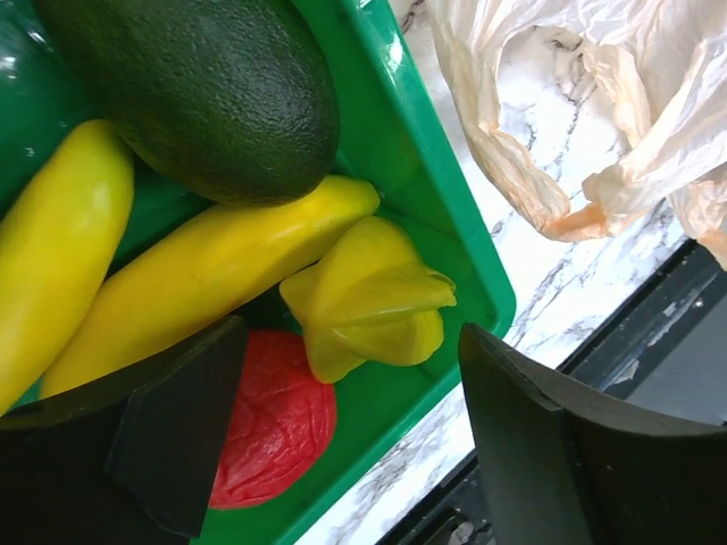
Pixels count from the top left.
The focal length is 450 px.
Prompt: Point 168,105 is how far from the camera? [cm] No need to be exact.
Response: 10

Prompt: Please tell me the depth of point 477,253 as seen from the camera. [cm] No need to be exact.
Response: 17

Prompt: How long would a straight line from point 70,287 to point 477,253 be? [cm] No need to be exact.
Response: 13

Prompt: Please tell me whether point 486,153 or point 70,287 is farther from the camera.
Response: point 486,153

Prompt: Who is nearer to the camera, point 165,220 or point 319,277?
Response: point 319,277

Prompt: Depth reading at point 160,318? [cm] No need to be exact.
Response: 14

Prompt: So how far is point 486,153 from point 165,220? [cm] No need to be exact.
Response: 12

